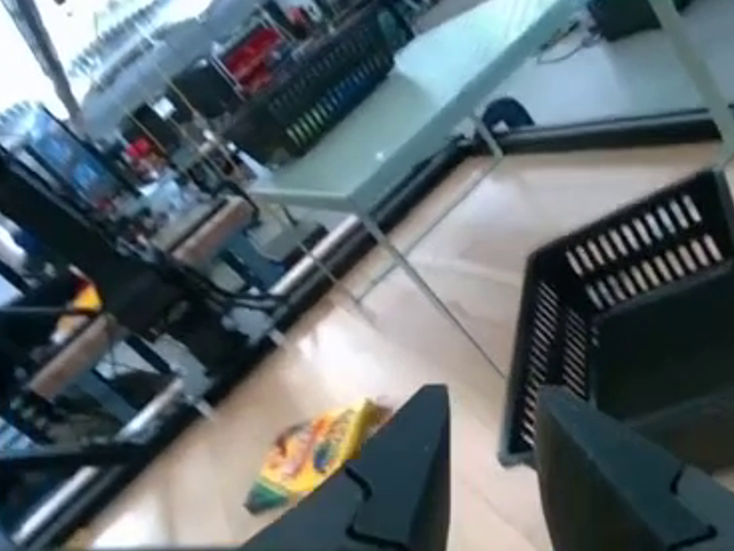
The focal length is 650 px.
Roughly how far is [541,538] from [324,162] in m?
0.28

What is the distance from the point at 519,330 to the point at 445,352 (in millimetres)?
151

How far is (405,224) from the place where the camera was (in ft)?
2.42

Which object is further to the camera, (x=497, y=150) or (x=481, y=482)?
(x=497, y=150)

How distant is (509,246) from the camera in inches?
20.67

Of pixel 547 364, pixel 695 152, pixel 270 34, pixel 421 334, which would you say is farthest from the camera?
pixel 270 34

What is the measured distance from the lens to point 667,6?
376 mm

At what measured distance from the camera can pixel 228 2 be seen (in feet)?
12.89

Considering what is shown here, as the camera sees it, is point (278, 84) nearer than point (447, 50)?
No

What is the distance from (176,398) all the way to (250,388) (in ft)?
0.38

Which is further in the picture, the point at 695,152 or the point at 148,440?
the point at 148,440

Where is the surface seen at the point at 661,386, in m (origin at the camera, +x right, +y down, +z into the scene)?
(0.141, 0.053, 0.295)

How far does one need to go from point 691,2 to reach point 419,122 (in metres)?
3.55

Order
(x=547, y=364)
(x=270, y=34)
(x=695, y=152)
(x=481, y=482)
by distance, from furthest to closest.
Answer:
(x=270, y=34) → (x=695, y=152) → (x=481, y=482) → (x=547, y=364)

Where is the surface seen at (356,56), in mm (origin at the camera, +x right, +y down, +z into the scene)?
(-7, -180, 547)

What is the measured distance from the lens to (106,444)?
0.72 m

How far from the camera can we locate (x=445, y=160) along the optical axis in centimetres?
78.2

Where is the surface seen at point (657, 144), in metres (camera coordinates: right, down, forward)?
(0.224, -0.101, 0.482)

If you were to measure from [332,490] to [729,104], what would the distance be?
1.454ft

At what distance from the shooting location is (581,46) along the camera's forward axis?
371.8cm

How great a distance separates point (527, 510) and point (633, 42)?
135.50 inches

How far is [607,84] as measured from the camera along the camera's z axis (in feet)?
9.80

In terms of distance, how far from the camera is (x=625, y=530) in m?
0.07
